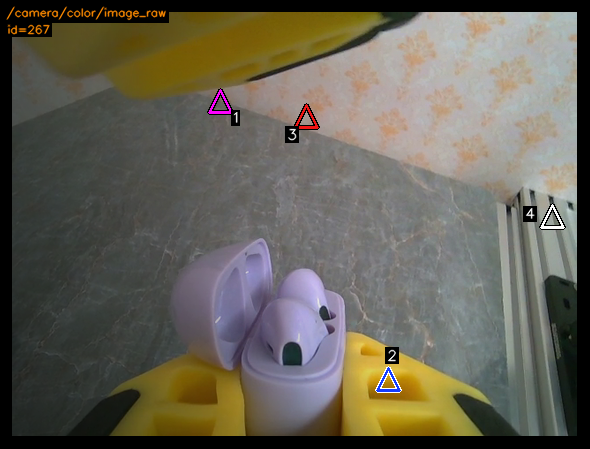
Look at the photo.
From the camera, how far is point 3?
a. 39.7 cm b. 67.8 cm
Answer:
b. 67.8 cm
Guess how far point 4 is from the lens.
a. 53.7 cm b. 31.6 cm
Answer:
a. 53.7 cm
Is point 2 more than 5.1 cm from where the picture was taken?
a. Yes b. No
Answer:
a. Yes
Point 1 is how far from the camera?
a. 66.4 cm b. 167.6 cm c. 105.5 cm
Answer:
a. 66.4 cm
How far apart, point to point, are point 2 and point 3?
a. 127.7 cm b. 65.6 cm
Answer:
b. 65.6 cm
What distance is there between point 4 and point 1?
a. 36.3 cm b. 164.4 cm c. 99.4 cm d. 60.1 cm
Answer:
d. 60.1 cm
